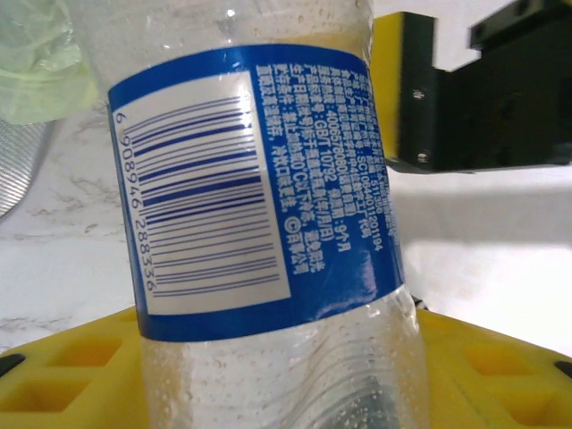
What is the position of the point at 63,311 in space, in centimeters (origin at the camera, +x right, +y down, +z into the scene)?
(-19.4, 8.6, 30.3)

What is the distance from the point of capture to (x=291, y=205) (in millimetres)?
58

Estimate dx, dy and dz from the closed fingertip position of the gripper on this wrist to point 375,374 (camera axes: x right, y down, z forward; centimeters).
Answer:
(1.5, -0.1, -3.3)

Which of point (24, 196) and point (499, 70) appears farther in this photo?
point (24, 196)

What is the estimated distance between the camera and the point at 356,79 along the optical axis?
0.067 metres

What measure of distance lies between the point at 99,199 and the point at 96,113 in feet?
0.424

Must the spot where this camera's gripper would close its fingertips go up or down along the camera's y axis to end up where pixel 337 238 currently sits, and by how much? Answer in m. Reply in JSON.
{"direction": "up", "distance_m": 0.025}

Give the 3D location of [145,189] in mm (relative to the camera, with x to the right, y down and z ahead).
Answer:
(-24, -4, 61)

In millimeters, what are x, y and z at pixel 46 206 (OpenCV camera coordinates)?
(-234, -6, 339)

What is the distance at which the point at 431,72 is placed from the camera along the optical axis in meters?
0.143

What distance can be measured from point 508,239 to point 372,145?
1.965 feet

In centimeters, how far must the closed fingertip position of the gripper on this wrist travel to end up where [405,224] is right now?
60.9

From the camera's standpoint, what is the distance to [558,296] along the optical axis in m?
0.533

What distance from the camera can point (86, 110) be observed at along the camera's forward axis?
16.78 inches

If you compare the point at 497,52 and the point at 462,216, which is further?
the point at 462,216

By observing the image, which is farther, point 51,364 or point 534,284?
point 534,284

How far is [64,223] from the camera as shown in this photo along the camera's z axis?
1.122 feet

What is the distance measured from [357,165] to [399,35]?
0.101 m

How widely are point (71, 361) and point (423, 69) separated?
15.1 centimetres

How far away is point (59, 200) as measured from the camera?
351 millimetres

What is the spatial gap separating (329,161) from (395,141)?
89mm

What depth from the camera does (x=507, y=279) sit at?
0.571m

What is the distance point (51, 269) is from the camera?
31.4cm

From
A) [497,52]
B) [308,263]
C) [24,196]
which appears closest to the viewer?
[308,263]

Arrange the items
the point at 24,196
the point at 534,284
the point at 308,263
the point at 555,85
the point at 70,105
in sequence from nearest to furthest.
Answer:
the point at 308,263
the point at 555,85
the point at 70,105
the point at 24,196
the point at 534,284

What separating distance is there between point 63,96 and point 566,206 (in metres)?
0.617

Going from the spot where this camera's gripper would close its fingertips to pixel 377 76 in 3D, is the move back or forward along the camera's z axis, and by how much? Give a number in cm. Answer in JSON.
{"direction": "forward", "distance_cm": 4.5}
